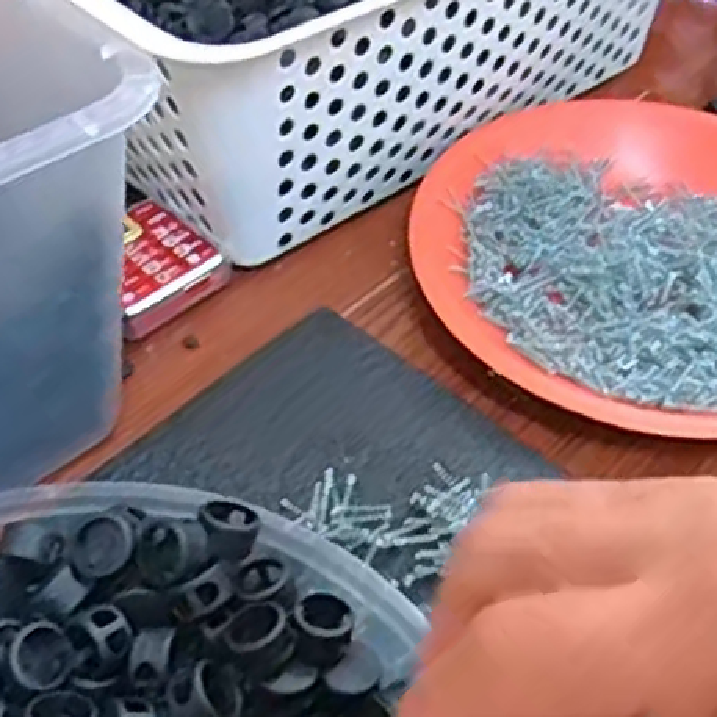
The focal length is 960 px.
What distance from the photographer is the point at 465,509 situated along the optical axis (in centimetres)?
31.1

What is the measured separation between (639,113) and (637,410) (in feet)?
0.576

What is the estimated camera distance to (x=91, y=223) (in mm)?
276

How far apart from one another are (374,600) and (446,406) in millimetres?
102

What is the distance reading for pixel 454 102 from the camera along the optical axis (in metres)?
0.407

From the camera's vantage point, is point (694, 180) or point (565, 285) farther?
point (694, 180)

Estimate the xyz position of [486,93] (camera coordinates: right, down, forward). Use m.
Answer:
(0.057, -0.118, 0.419)

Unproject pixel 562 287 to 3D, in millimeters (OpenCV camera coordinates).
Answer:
(83, -29, 384)

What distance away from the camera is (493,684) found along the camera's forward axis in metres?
0.163

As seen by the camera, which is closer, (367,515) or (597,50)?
(367,515)

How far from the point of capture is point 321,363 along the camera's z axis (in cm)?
35.9

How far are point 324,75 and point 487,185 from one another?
0.100 metres

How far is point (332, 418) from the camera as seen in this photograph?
1.124ft

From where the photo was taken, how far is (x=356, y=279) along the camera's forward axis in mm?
407

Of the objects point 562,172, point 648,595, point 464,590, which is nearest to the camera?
point 648,595

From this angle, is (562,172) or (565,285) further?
(562,172)

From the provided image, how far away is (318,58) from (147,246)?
10.8 cm

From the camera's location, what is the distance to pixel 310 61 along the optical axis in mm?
338

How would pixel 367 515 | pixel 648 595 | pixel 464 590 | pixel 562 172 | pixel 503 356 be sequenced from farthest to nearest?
pixel 562 172
pixel 503 356
pixel 367 515
pixel 464 590
pixel 648 595

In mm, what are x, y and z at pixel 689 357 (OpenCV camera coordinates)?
(122, 0, 349)

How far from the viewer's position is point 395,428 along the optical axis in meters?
0.340

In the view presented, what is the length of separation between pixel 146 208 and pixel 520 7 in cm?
17.9

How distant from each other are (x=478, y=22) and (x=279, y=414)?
17.7 centimetres
